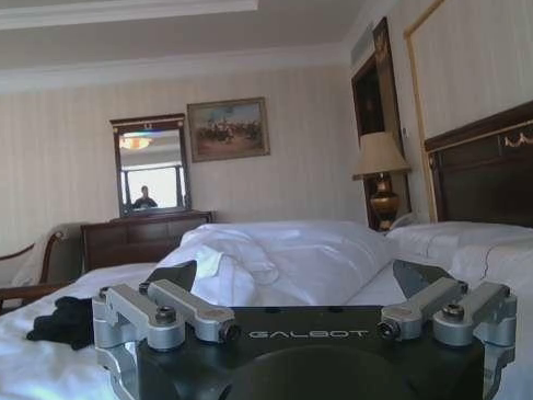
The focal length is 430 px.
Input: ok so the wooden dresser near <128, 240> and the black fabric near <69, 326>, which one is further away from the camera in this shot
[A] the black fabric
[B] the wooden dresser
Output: B
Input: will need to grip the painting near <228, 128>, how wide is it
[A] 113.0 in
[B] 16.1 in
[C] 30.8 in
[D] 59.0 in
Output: C
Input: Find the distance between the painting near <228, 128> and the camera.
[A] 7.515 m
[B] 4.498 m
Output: B
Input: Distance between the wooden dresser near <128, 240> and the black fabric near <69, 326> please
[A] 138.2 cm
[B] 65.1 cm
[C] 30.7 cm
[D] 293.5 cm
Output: D
